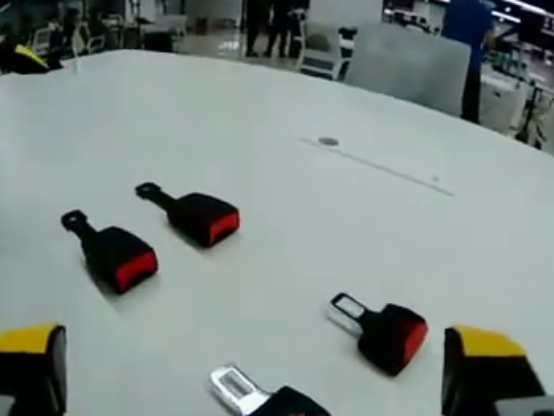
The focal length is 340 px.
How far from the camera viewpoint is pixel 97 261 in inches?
10.45

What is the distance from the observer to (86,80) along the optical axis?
97.7 cm

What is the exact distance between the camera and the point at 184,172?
1.545 feet

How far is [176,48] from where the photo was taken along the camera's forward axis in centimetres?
506.0

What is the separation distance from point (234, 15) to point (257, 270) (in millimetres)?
6587

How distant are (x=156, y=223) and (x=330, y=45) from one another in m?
2.899

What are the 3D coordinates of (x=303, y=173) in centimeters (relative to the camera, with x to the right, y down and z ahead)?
(4.1, -5.1, 50.5)

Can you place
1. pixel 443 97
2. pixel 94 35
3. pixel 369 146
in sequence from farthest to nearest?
pixel 94 35 → pixel 443 97 → pixel 369 146

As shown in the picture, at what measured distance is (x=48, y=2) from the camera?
4203mm

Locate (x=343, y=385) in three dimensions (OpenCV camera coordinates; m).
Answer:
(0.053, 0.134, 0.226)

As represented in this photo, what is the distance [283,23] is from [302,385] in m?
5.892

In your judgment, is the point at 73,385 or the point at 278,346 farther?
the point at 278,346

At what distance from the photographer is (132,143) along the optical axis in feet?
1.771

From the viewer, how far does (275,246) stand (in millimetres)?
355

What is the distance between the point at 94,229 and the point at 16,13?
256.29 inches

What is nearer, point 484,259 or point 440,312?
point 440,312

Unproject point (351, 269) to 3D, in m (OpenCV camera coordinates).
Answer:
(0.078, 0.063, 0.338)

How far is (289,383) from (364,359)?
0.065m

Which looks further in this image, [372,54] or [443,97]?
[372,54]

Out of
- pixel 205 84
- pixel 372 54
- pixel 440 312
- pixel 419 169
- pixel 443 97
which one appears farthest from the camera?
pixel 372 54

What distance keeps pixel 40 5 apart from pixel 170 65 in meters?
5.708

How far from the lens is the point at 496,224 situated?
1.442 ft

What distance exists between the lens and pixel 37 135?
542 millimetres
